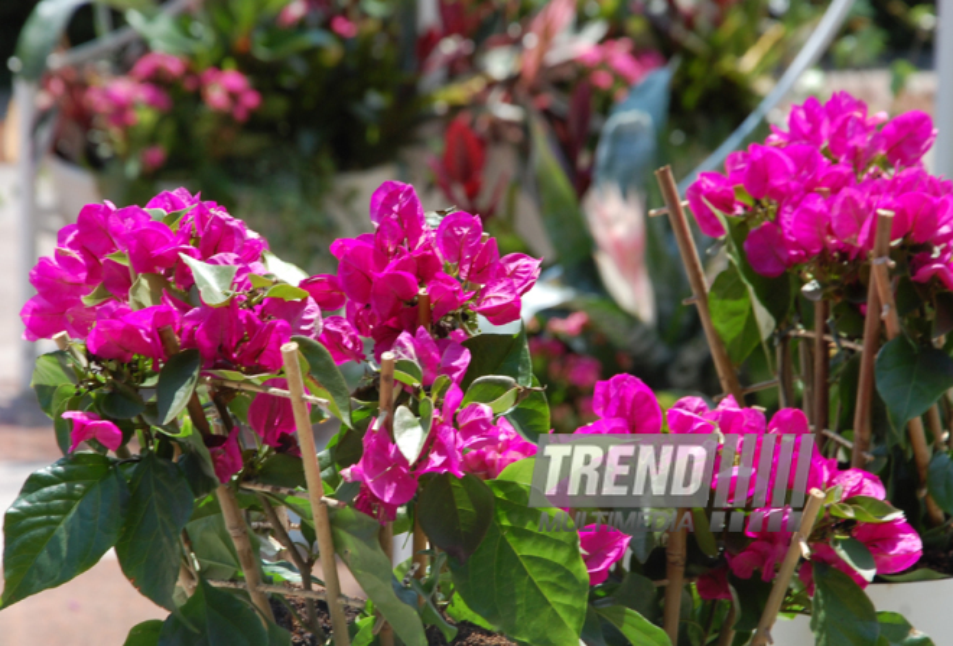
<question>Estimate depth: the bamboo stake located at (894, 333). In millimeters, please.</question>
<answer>Approximately 1211 millimeters.</answer>
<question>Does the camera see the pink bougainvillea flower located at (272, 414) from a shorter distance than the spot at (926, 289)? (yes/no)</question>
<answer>yes</answer>
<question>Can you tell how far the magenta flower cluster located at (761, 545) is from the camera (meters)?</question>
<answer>Its depth is about 1.11 meters.</answer>
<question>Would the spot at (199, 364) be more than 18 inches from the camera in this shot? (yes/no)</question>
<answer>yes</answer>
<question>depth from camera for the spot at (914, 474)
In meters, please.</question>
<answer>Around 1.32 meters.</answer>
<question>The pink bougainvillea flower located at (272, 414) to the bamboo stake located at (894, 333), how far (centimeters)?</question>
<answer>That's roughly 49 centimeters.</answer>
